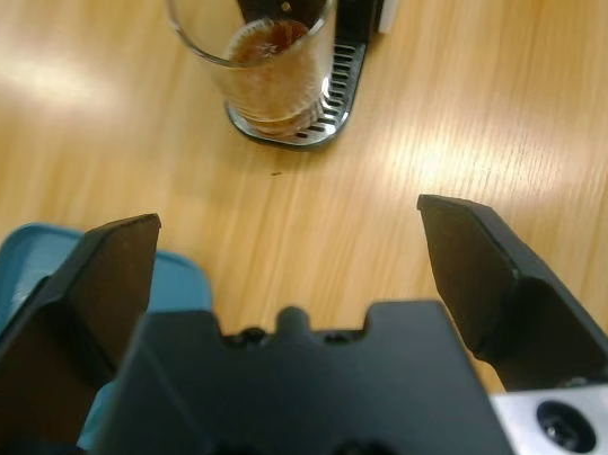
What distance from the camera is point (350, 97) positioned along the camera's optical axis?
214mm

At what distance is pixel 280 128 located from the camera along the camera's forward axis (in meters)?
0.20

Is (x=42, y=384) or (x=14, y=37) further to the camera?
(x=14, y=37)

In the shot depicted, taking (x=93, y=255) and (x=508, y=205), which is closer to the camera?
(x=93, y=255)

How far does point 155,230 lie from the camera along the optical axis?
0.11 m

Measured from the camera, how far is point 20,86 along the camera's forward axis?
26.6cm

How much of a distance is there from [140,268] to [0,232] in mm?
242

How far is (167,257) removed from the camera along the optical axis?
230 millimetres

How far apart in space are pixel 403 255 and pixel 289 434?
0.20m

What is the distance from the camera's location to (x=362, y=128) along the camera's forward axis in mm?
238

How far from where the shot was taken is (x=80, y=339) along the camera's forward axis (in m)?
0.07

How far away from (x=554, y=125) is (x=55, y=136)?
14.19 inches

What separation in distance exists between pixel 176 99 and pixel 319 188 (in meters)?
0.13

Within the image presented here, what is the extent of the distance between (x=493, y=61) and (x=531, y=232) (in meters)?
0.12

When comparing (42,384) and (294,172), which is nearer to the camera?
(42,384)

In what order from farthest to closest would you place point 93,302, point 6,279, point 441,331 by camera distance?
point 6,279
point 93,302
point 441,331

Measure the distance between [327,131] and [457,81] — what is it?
101mm

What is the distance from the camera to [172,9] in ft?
0.44

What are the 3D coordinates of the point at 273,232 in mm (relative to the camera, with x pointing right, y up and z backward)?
(-21, -4, -233)

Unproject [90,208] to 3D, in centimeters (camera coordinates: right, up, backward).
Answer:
(-16.1, 1.4, -24.7)

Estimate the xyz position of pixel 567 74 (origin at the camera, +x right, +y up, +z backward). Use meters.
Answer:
(0.176, 0.102, -0.230)

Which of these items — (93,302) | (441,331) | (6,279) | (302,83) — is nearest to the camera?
(441,331)

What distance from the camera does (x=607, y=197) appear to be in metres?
0.22
